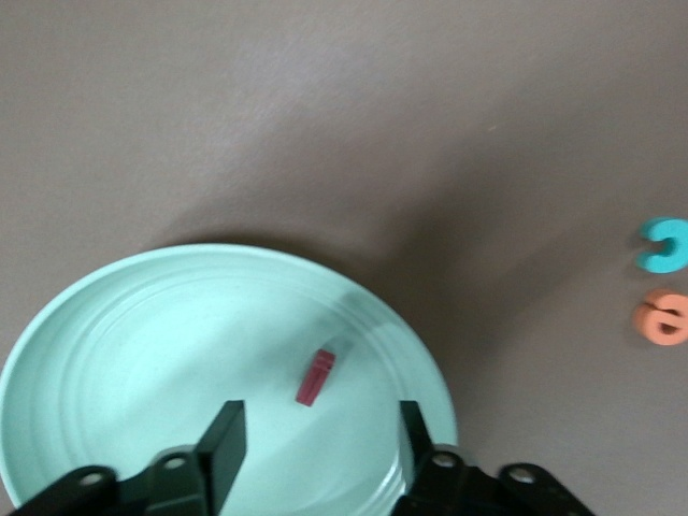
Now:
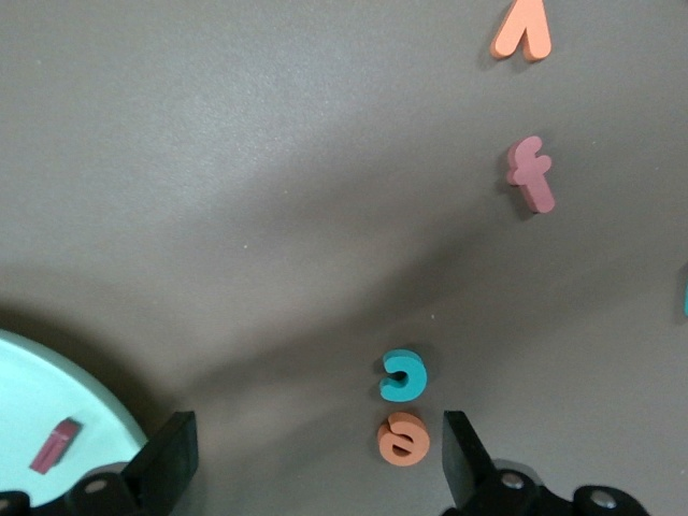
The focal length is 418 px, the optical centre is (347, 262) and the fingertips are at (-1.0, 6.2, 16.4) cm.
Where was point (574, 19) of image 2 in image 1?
out of view
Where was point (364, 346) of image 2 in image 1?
[619, 220]
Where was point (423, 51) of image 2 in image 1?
out of view
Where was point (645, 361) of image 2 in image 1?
out of view
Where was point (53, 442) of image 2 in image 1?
[316, 374]
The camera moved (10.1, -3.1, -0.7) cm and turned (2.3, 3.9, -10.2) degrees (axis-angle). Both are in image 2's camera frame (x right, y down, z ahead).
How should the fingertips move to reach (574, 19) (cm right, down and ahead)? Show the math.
In image 1: out of view, so can't triangulate
Depth by eye ~ 16.8 cm
Right of the camera ~ 9.2 cm
Down from the camera ~ -9.9 cm
From the fingertips = (right, down, depth) - fingertips = (9.2, -9.9, 16.8) - (-1.0, 6.2, 16.4) = (10.2, -16.1, 0.4) cm
Between the fingers? no
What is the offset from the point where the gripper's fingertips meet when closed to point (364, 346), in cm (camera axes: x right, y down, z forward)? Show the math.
In image 1: (619, 220)
Lens distortion: small
Corrected for the turn = (619, 220) rotated by (-2.3, -3.9, 10.2) degrees = (582, 282)
Parallax in x = 582 - 364 = 218 px
Pixels from centre = 582 - 347 = 235 px
Depth = (focal length * move right - pixels from centre * move ahead) / parallax = (418 * 10.1 - 235 * (-0.7)) / 218 = (4221.8 - (-164.5)) / 218 = 4386.3 / 218 = 20.1 cm
Right of the camera = (x - centre x) * depth / focal length = (364 - 347) * 20.1 / 418 = 0.8 cm
Down from the camera = (y - centre y) * depth / focal length = (346 - 262) * 20.1 / 418 = 4.0 cm
From the fingertips = (right, down, depth) - fingertips = (0.8, 4.0, 20.1) - (-1.0, 6.2, 16.4) = (1.8, -2.2, 3.7) cm
Between the fingers? no
